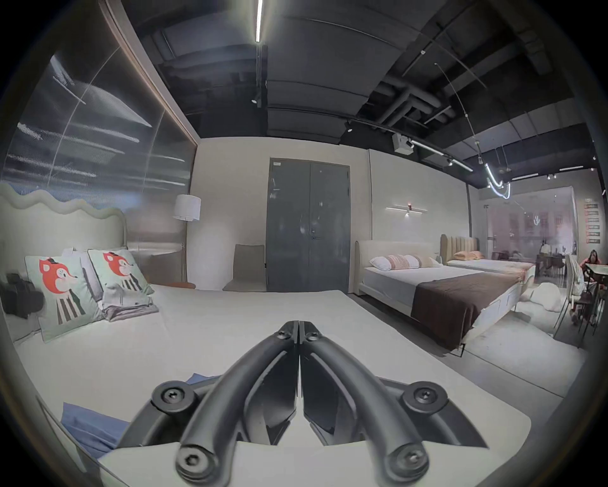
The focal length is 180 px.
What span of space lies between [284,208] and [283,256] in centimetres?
78.7

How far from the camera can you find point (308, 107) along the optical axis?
2061 mm

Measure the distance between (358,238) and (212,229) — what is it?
8.134ft

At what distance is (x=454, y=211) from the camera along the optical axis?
3.57 meters

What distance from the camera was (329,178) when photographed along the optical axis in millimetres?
3006

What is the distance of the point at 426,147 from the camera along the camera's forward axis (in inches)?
97.18

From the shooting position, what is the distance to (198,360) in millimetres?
439

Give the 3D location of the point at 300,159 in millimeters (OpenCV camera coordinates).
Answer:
(-52, -1468, 2916)

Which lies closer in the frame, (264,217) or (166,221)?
(166,221)

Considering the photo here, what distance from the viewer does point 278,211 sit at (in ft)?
9.40

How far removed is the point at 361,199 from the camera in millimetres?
3113

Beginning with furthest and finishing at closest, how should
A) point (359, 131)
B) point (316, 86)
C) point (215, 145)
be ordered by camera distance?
point (359, 131) → point (215, 145) → point (316, 86)

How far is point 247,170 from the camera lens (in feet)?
9.06

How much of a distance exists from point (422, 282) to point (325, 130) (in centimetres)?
269.9

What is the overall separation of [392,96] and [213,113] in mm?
3390

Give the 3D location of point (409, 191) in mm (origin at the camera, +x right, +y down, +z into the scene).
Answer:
(2244, -1118, 3293)

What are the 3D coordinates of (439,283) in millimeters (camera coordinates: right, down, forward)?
(1363, 396, 1455)

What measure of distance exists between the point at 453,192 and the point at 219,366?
5584 millimetres

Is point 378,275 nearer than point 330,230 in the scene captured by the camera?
Yes

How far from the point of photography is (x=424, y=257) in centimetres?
281.6

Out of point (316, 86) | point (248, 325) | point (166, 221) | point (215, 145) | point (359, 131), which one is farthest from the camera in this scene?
point (359, 131)

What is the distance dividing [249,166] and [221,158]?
538mm

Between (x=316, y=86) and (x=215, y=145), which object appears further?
(x=215, y=145)
